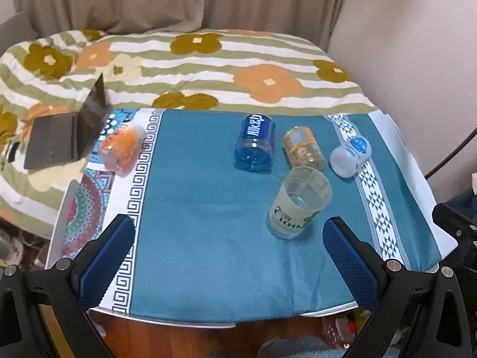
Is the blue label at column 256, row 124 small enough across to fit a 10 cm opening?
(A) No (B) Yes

B

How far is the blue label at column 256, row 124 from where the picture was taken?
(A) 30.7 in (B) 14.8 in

B

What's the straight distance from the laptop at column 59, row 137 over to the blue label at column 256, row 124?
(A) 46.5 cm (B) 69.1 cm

B

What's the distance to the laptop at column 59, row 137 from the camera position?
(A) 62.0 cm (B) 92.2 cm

A

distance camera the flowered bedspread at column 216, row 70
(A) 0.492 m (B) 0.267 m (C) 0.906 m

C

